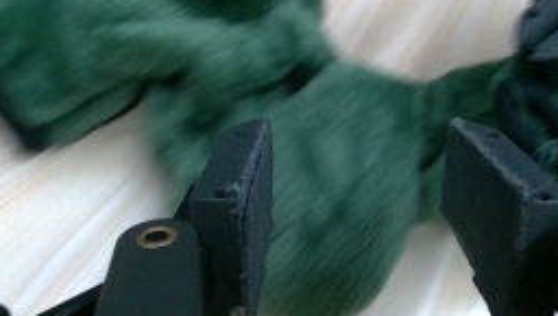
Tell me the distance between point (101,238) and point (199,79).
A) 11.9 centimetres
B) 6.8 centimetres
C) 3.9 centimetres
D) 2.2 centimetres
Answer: B
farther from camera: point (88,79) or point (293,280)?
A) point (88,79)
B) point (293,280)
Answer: A
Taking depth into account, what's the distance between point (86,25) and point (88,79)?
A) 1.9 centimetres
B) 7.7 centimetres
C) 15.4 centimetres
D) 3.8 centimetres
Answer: A
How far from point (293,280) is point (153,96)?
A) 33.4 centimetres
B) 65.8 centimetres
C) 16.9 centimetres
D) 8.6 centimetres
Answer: D
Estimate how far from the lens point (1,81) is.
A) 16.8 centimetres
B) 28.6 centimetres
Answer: A
